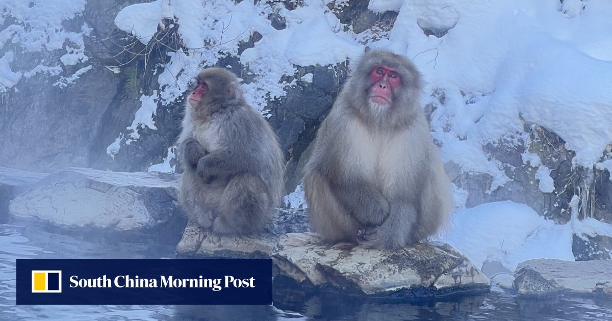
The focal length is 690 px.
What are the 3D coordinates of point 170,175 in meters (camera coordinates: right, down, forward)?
(-1.06, 0.11, 5.44)

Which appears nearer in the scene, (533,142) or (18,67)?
(533,142)

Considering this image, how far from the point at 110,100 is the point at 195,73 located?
90 cm

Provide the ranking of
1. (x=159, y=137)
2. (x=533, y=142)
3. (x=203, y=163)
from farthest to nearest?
1. (x=159, y=137)
2. (x=533, y=142)
3. (x=203, y=163)

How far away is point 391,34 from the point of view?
6.21 m

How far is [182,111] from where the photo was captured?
5895 mm

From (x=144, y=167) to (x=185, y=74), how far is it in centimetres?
93

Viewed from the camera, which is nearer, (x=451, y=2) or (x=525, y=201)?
(x=525, y=201)

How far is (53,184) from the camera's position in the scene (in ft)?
16.0

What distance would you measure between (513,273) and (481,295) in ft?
1.54

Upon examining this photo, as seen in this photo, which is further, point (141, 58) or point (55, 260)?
point (141, 58)

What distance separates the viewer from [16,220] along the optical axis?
4645 millimetres

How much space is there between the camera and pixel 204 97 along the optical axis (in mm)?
4465

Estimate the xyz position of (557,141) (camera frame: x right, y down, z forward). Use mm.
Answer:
(1827, -135, 5031)

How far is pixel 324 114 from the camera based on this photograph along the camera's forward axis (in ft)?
18.8

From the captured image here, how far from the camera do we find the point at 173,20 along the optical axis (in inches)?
258

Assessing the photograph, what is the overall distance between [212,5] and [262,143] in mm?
2611

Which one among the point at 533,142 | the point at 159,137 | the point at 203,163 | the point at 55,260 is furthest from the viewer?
the point at 159,137

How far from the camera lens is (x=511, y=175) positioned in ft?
16.7

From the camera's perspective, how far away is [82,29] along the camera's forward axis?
6648mm

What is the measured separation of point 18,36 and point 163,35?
5.22 feet

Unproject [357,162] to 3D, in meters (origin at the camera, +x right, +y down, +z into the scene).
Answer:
(0.28, 0.01, 3.72)

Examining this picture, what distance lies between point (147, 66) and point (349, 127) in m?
3.31
